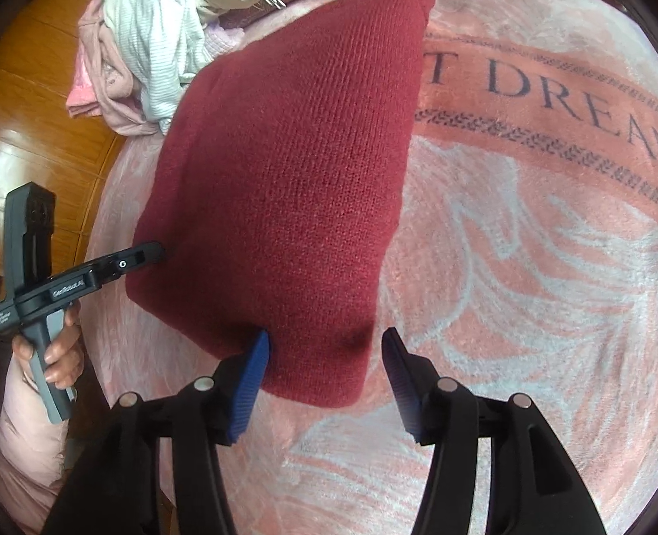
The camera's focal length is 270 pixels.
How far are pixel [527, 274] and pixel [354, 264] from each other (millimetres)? ~92 mm.
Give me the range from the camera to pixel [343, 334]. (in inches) ~5.0 in.
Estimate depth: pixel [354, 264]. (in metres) ~0.123 m.
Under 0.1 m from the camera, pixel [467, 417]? Yep.
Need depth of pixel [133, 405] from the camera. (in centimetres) ~5.9 cm.
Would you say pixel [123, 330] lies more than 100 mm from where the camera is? Yep.
